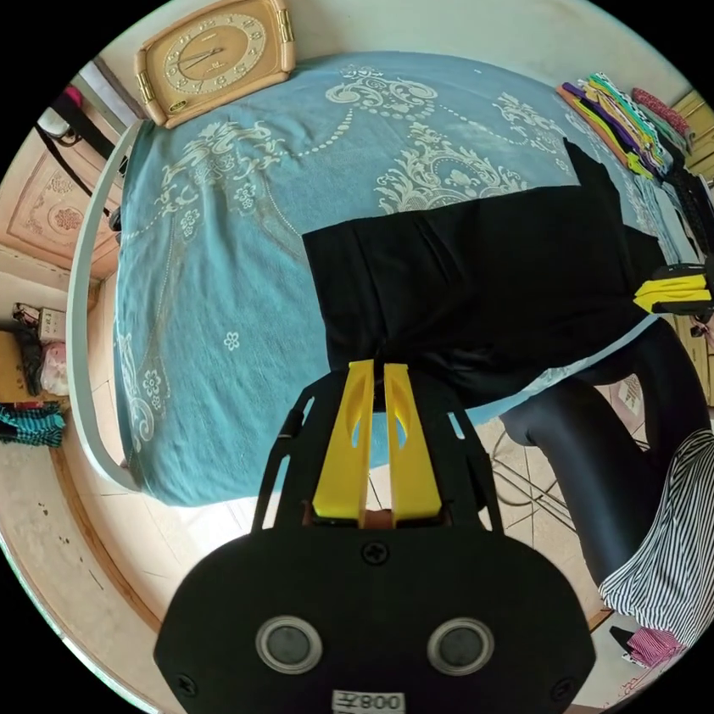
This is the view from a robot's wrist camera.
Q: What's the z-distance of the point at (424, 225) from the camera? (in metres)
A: The depth is 0.371 metres.
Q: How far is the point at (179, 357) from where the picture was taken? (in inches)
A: Approximately 15.6 inches.
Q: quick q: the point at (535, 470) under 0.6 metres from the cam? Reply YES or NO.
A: NO.
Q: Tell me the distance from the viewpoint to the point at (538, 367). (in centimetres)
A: Its depth is about 34.3 centimetres.
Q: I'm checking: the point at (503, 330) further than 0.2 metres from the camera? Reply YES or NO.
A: YES.
